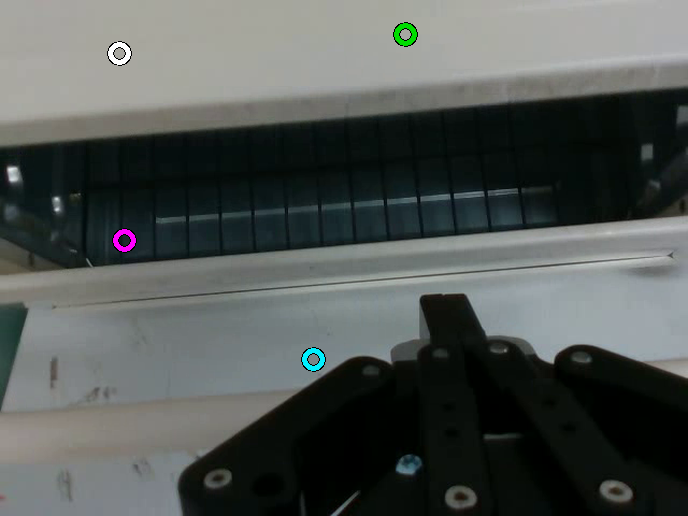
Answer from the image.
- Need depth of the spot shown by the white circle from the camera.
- Approximately 19.7 centimetres.
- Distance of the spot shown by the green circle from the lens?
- Approximately 19.2 centimetres.
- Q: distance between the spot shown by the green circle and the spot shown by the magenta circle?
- Approximately 36.3 centimetres.
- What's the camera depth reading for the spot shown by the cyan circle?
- Approximately 49.8 centimetres.
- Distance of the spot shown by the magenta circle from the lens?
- Approximately 49.9 centimetres.
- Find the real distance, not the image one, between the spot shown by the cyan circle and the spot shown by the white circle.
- Approximately 33.5 centimetres.
